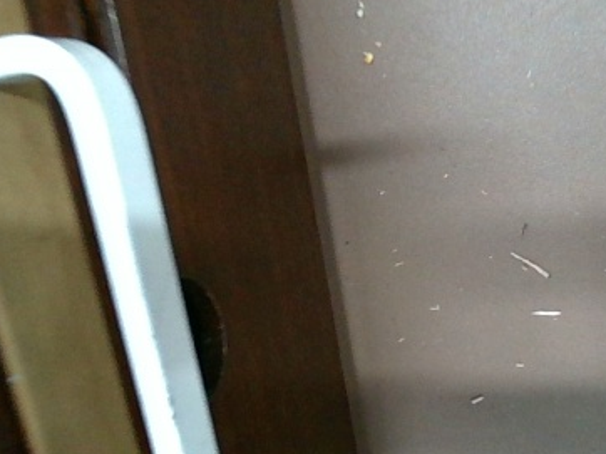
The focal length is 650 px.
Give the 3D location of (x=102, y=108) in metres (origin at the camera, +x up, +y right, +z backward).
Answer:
(0.023, -0.038, -0.129)

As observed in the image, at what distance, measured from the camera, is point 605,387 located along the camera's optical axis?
0.809ft

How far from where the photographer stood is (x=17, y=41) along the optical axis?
13.1 cm

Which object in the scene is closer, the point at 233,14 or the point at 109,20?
the point at 109,20

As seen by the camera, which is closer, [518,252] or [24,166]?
[24,166]

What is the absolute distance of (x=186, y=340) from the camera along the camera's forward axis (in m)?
0.142

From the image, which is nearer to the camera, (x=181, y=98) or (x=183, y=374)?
(x=183, y=374)

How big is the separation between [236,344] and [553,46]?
0.152 metres

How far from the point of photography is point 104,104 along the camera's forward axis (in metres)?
0.129

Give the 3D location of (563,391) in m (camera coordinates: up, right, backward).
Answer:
(-0.067, 0.106, -0.254)

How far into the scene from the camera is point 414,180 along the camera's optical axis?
262mm

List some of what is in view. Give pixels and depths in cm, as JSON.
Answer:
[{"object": "bar", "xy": [161, 366], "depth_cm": 13.5}]

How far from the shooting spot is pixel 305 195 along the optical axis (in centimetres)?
26.6

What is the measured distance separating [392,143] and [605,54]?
0.084 m

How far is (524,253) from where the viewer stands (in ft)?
0.818

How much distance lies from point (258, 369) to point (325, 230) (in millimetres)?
83

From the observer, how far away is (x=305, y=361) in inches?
9.95

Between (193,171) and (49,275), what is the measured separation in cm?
6.2
